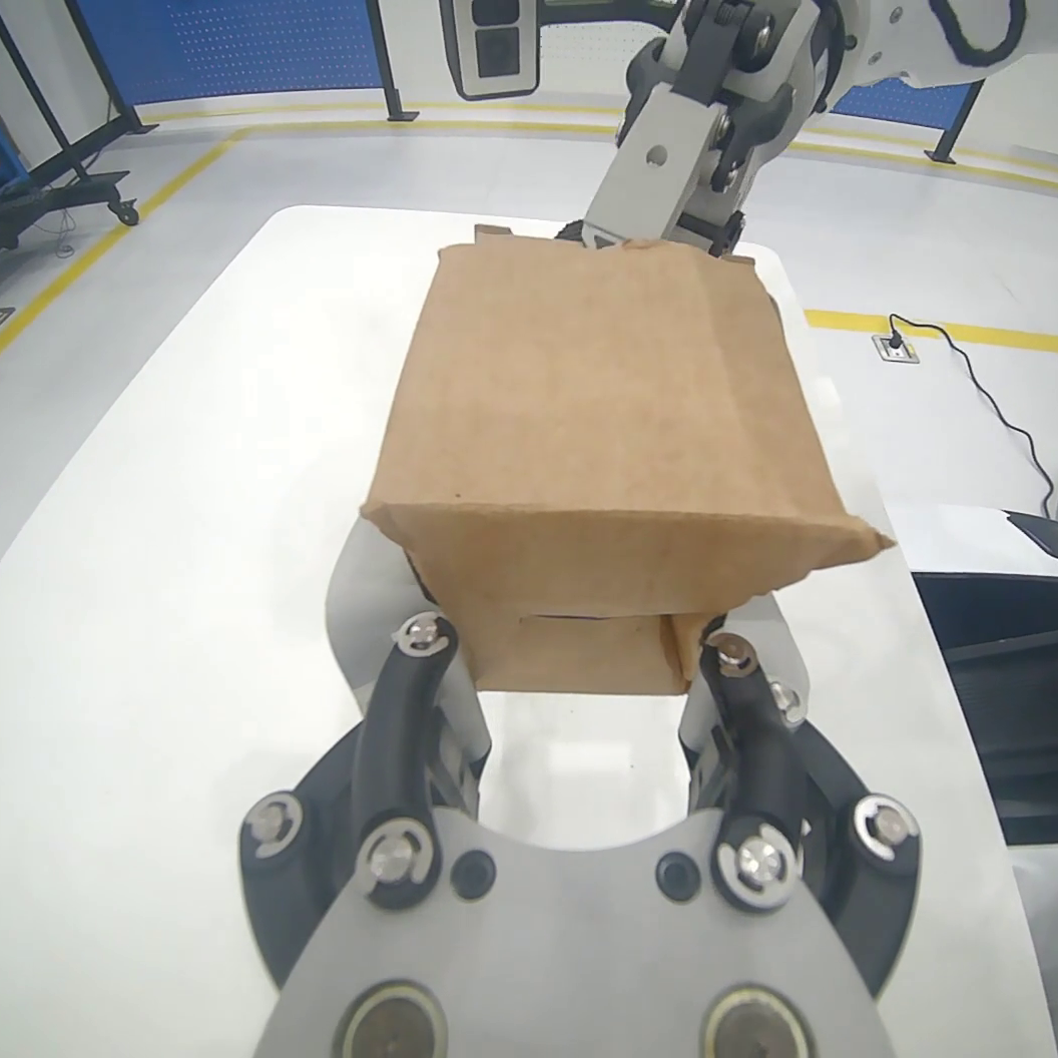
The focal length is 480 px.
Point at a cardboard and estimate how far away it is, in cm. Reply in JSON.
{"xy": [603, 457], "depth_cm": 7.7}
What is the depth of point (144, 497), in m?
0.31
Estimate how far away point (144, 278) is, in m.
1.55
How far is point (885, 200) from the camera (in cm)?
208.1
